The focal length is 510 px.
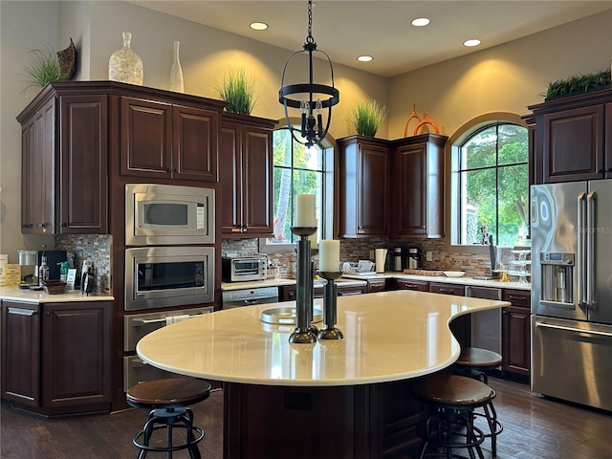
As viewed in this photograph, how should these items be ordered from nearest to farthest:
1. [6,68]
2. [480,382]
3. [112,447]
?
[480,382] < [112,447] < [6,68]

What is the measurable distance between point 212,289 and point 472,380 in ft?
8.10

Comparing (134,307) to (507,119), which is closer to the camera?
(134,307)

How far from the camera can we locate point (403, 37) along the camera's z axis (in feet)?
17.9

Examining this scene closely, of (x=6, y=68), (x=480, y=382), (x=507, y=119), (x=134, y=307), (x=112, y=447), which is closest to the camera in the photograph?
(x=480, y=382)

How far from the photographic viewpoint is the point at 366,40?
5.55 metres

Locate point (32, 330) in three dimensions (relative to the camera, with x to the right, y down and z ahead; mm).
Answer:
(-2018, 746, 3768)

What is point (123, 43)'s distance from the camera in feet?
14.3

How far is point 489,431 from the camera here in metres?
3.53

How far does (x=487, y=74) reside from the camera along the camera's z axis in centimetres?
579

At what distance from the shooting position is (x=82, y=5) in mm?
4512

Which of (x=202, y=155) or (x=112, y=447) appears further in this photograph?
(x=202, y=155)

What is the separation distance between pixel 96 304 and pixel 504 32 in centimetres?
472

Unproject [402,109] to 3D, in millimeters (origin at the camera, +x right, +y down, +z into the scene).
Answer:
(1275, -1592, 6762)

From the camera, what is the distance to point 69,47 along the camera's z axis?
4574 millimetres

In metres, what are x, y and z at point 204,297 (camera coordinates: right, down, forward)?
(-0.87, 0.59, 4.38)

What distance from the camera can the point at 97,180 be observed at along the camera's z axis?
391cm

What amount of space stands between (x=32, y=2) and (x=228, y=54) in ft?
6.18

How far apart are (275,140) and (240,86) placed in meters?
0.99

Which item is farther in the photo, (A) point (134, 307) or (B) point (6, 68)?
(B) point (6, 68)

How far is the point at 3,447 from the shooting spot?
325 cm

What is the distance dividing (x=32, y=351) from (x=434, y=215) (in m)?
4.36

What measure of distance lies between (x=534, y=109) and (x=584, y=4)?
1.16 meters
